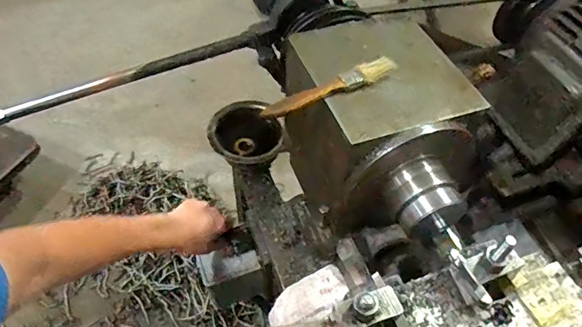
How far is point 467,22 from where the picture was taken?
2.362 metres

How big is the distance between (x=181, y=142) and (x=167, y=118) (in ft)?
0.773

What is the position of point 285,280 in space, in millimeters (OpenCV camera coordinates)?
(-9, 174, 664)

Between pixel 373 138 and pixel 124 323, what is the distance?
3.839 ft

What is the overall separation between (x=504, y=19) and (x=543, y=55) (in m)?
0.162

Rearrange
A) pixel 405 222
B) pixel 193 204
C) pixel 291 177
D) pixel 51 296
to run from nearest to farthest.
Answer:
1. pixel 405 222
2. pixel 193 204
3. pixel 291 177
4. pixel 51 296

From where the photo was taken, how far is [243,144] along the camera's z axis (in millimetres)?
756

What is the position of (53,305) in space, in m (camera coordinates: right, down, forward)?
(-0.694, 0.416, 1.306)

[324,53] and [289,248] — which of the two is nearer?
[324,53]

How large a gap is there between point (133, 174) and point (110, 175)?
0.137m

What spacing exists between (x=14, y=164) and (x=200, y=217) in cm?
109.5

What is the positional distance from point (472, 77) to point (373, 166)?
0.637 m

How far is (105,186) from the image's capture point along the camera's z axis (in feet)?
4.905

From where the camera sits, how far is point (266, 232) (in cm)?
72.1

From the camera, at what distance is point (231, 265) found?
0.726 m

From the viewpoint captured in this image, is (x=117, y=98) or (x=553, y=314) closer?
(x=553, y=314)

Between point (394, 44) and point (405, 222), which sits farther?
point (394, 44)

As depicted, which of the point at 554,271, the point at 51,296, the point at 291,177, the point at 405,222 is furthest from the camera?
the point at 51,296

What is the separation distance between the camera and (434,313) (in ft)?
1.372

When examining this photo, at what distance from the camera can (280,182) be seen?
0.756m

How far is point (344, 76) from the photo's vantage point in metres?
0.449

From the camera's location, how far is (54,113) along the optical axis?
1.761 metres

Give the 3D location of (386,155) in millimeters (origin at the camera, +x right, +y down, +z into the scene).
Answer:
(92, -8, 431)
